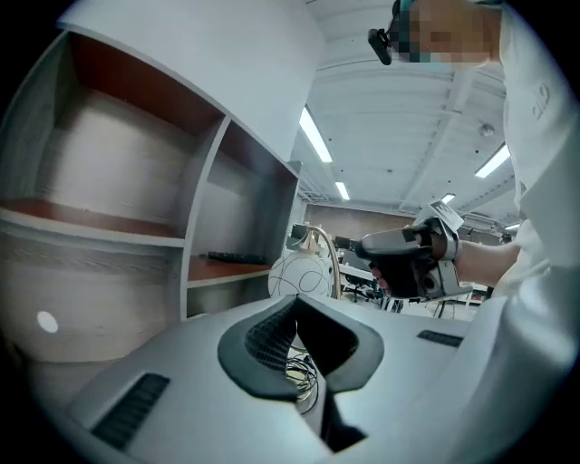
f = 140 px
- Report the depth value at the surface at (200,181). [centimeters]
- 17.3 cm
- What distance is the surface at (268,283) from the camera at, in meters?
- 0.264 m
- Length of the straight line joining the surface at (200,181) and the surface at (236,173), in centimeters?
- 20.4 cm
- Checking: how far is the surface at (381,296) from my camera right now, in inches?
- 98.6 in
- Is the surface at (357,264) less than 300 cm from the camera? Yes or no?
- Yes
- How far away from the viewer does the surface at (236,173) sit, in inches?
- 14.0 in
